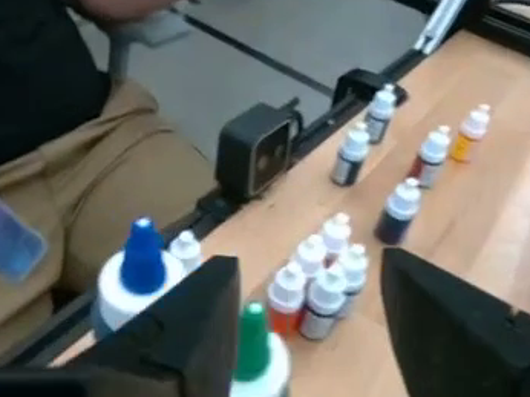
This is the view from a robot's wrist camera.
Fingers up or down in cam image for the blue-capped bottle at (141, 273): down
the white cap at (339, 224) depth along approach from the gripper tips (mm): 141
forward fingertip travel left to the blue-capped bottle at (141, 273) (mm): 34
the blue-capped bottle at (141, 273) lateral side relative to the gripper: left
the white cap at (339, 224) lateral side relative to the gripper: right
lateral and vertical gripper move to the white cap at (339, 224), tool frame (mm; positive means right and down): (28, 57)
